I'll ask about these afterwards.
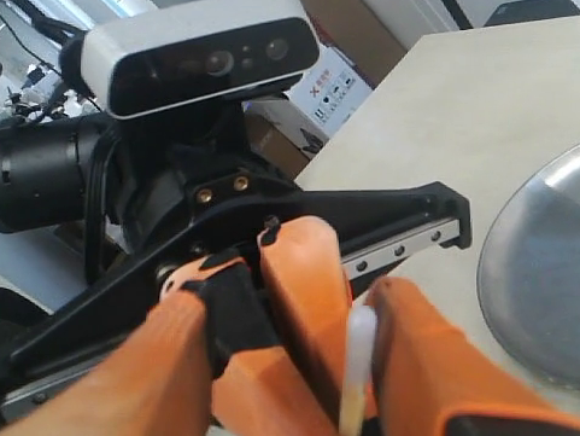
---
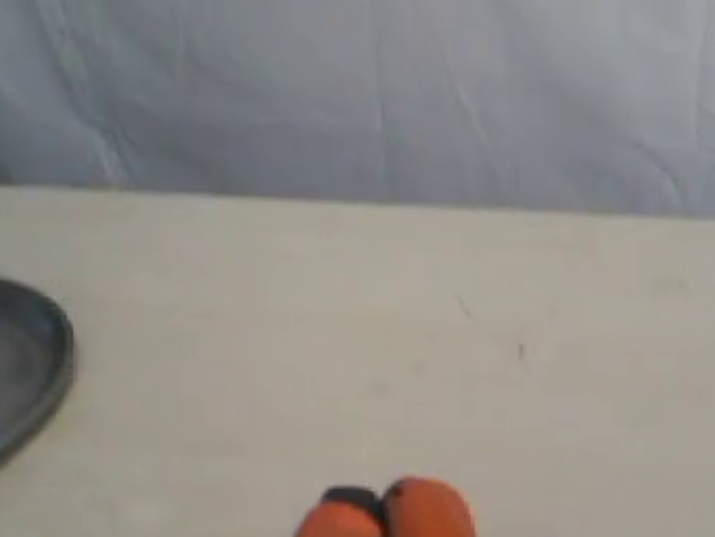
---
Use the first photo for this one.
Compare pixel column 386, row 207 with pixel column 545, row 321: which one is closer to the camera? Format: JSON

{"estimate": "pixel column 386, row 207"}

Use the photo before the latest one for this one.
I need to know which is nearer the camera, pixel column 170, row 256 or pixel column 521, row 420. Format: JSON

{"estimate": "pixel column 521, row 420"}

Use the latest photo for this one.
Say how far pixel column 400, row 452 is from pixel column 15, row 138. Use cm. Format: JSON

{"estimate_cm": 57.3}

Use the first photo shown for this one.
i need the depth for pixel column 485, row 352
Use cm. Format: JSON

{"estimate_cm": 51.4}

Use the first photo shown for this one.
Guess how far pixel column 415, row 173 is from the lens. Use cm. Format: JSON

{"estimate_cm": 81.1}

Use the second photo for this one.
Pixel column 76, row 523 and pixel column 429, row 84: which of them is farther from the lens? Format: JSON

{"estimate": "pixel column 429, row 84"}

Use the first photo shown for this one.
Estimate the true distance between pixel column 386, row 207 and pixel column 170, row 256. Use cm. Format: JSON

{"estimate_cm": 7.7}

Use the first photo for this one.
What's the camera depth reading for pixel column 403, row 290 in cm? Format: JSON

{"estimate_cm": 11.0}

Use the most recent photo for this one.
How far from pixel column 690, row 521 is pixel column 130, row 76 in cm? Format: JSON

{"estimate_cm": 59.2}

